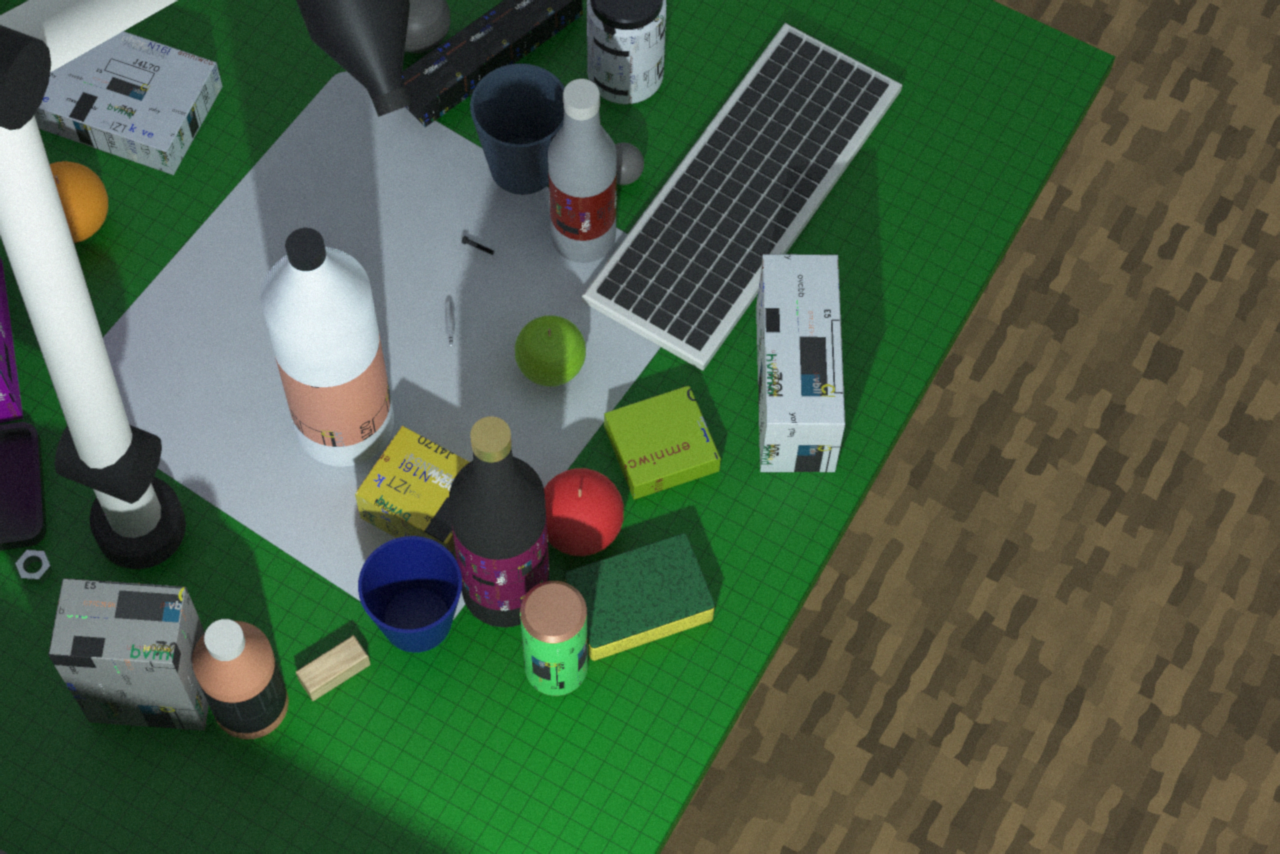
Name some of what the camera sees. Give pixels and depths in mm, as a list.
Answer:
- sponge (642, 595): 1983 mm

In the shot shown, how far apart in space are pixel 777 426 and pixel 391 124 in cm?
51.0

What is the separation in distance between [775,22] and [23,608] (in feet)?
2.947

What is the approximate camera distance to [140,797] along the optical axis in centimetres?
193.7

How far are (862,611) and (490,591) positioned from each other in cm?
100.4

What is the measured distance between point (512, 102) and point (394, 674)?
54.8 cm

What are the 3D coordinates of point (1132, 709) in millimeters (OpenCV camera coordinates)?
(587, 337, 2804)

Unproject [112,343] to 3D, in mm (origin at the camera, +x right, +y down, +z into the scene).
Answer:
(-475, -75, 2119)

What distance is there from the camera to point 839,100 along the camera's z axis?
2.223 metres

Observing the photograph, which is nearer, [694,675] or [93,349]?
[93,349]

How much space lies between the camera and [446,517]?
1991 mm

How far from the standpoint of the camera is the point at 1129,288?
3055 millimetres

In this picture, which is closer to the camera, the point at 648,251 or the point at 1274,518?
the point at 648,251

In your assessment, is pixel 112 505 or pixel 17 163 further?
pixel 112 505

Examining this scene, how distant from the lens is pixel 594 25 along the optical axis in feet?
7.033

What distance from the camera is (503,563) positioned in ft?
6.162

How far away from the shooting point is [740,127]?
2.212 meters

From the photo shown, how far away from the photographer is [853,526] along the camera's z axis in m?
2.903
